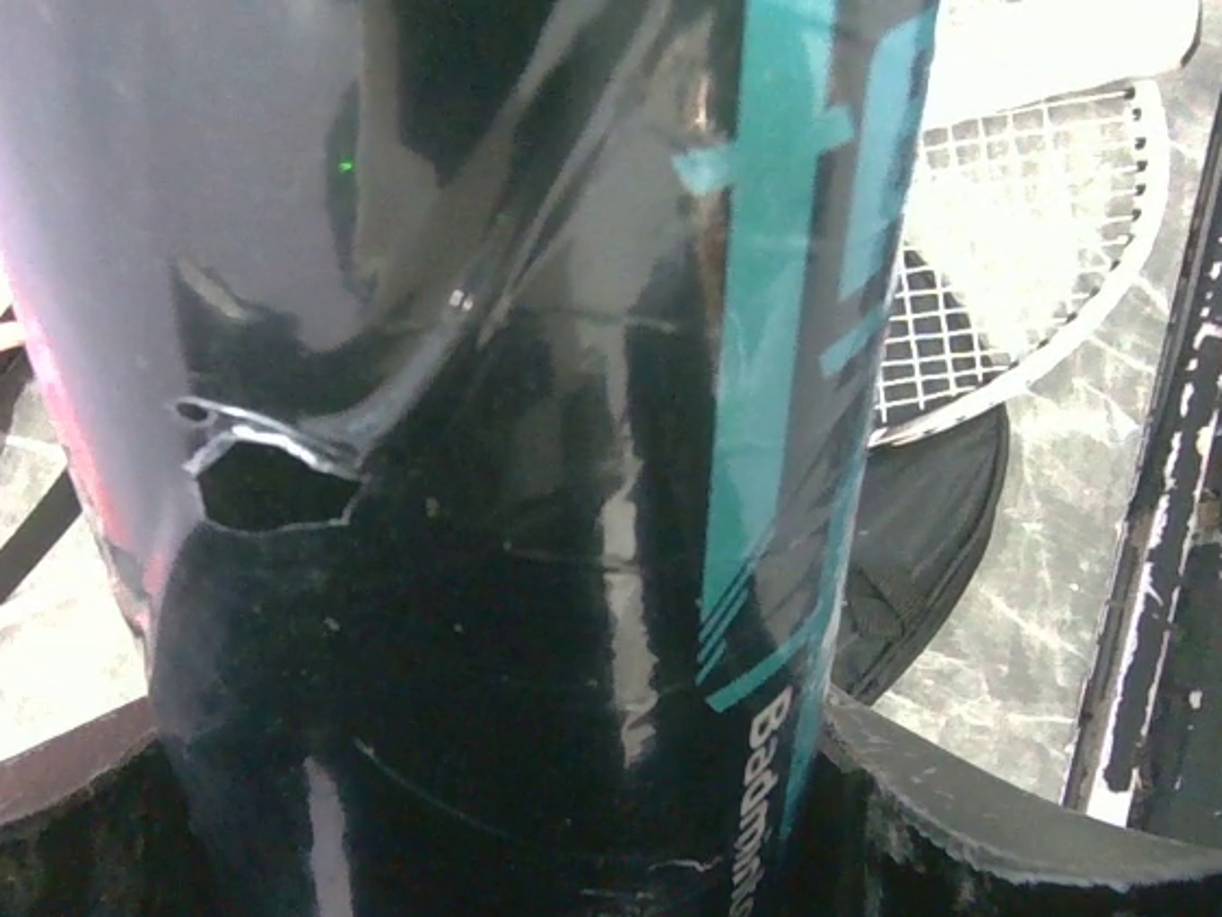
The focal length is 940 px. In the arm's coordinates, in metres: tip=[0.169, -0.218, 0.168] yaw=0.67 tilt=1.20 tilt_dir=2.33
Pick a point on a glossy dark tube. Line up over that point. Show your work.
Glossy dark tube: pixel (454, 251)
Where the gripper would land: (525, 639)
Offset right in the picture: about 0.022 m (as if seen from straight overhead; perspective puts the point's pixel left of the landing spot)
Offset up in the picture: about 0.004 m
Picture right, in the arm's axes = (cos(yaw), sin(yaw)) = (cos(0.67), sin(0.67)) = (0.784, 0.621)
Picture up, in the arm's axes = (-sin(yaw), cos(yaw)) = (-0.621, 0.784)
Move = offset right * picture right + offset up * picture up = 0.022 * (0.784, 0.621) + 0.004 * (-0.621, 0.784) = (0.015, 0.017) m
Goal = tip + move = (0.169, -0.218) + (0.015, 0.017) = (0.184, -0.201) m
Length of the move = sqrt(0.015^2 + 0.017^2) = 0.023 m
Lined up to begin with (within 0.02 m)? 0.023 >= 0.02, so no
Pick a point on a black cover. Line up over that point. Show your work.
Black cover: pixel (935, 478)
Where the gripper would land: (525, 639)
Offset right in the picture: about 0.086 m
Offset up in the picture: about 0.070 m
Picture right, in the arm's axes = (cos(yaw), sin(yaw)) = (cos(0.67), sin(0.67)) = (0.784, 0.621)
Picture up, in the arm's axes = (-sin(yaw), cos(yaw)) = (-0.621, 0.784)
Move = offset right * picture right + offset up * picture up = 0.086 * (0.784, 0.621) + 0.070 * (-0.621, 0.784) = (0.024, 0.108) m
Goal = tip + move = (0.169, -0.218) + (0.024, 0.108) = (0.193, -0.110) m
Length of the move = sqrt(0.024^2 + 0.108^2) = 0.111 m
Lined up to begin with (within 0.02 m)? 0.111 >= 0.02, so no
